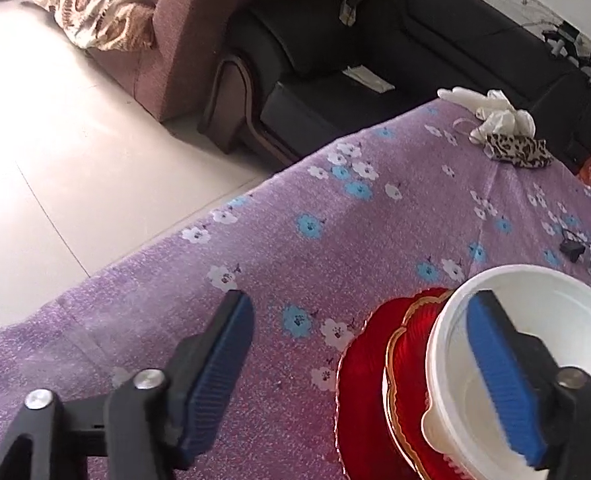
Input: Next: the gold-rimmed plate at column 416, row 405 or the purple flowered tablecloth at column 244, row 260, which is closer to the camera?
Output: The gold-rimmed plate.
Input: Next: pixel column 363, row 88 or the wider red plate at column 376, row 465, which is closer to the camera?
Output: The wider red plate at column 376, row 465.
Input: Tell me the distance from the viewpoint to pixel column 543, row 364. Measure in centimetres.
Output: 7 cm.
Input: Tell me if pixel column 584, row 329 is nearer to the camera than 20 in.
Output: Yes.
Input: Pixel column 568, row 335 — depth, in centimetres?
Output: 21 cm.
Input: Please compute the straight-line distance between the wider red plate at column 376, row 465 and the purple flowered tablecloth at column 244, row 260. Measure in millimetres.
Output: 161 mm.
